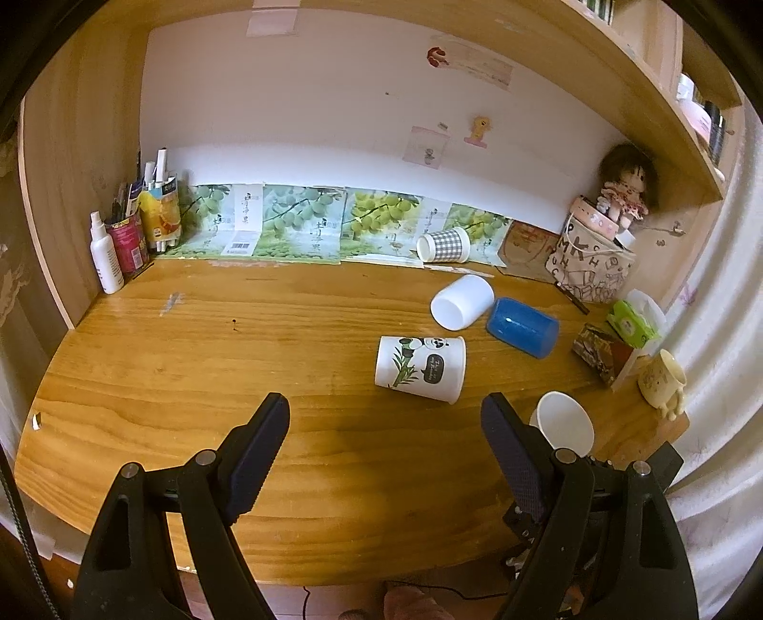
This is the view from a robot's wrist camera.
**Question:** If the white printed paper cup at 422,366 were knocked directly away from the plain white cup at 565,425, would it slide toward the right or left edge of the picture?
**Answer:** left

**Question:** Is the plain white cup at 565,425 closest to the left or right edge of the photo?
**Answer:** right

